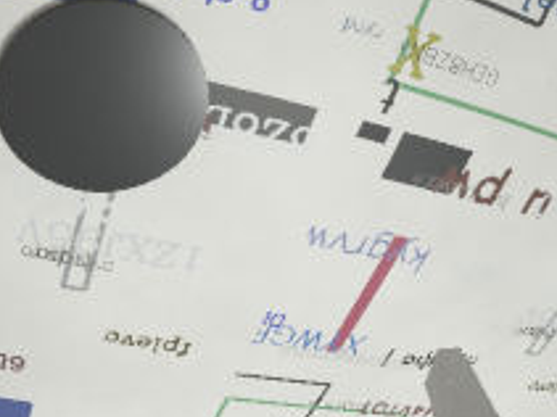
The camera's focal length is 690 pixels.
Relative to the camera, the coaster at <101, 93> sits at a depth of 26 cm.
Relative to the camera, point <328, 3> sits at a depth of 26 cm.
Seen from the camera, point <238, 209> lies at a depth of 31 cm.
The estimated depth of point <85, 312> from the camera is 34 cm.
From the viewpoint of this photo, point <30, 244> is 30 cm away.
